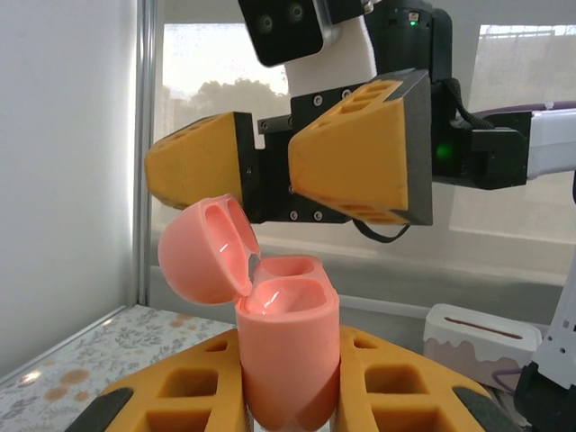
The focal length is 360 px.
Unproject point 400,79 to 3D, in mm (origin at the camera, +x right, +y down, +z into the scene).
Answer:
(44, -51, 132)

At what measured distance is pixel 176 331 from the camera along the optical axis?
0.73m

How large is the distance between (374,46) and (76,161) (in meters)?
0.65

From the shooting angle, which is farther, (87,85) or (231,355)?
(87,85)

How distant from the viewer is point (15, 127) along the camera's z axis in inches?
21.97

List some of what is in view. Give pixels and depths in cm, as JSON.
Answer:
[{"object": "pink charging case", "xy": [288, 360], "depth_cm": 6.3}]

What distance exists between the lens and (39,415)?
48.1cm

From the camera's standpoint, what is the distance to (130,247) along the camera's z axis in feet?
2.80

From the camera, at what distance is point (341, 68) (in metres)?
0.18

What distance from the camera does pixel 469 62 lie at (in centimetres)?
72.2

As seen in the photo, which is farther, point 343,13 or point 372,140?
point 343,13

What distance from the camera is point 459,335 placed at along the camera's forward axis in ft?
2.10

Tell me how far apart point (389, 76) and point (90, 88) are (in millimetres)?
720

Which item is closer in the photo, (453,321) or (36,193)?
(36,193)

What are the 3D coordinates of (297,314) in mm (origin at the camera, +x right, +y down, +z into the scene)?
(2, 18, 64)

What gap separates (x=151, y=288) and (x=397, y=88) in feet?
2.94

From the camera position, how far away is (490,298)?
77.7 centimetres

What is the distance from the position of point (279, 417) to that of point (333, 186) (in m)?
0.06
